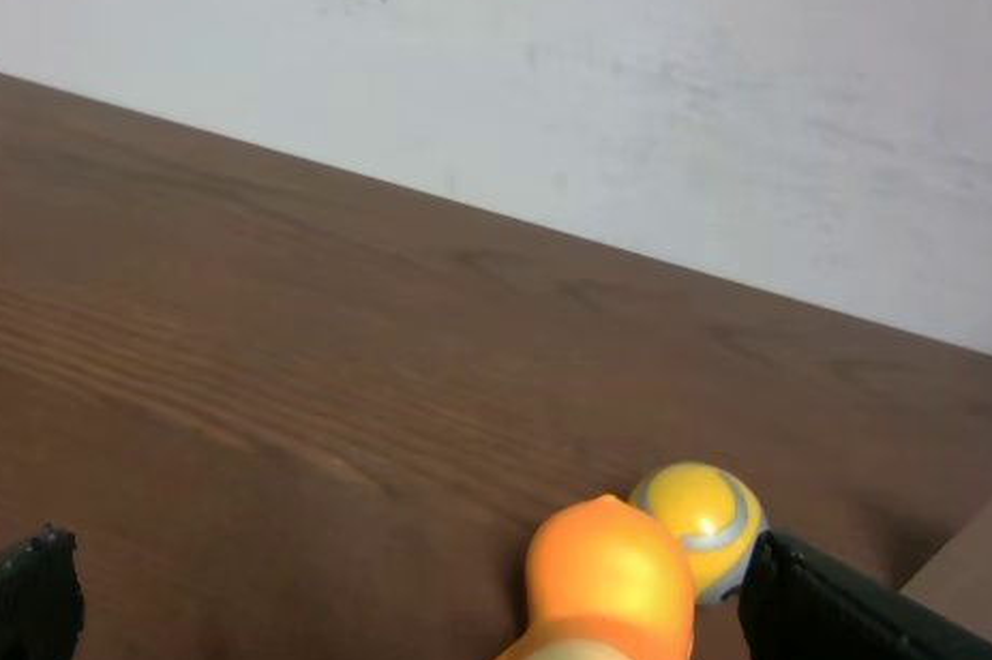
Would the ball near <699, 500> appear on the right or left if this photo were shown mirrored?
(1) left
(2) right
1

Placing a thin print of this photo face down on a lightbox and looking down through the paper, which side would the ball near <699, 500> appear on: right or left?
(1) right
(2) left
2

